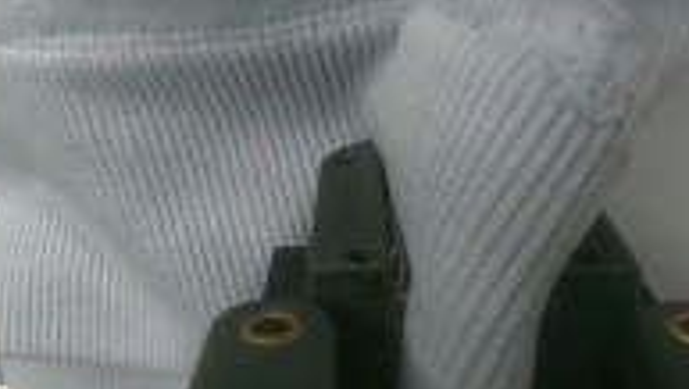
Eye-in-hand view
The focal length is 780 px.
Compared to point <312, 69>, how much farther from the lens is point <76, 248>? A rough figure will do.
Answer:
3 cm
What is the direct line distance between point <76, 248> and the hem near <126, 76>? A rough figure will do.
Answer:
4 cm
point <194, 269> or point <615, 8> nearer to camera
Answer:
point <615, 8>
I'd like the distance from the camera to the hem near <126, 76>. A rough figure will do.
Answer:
11 cm
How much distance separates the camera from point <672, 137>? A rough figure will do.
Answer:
15 cm
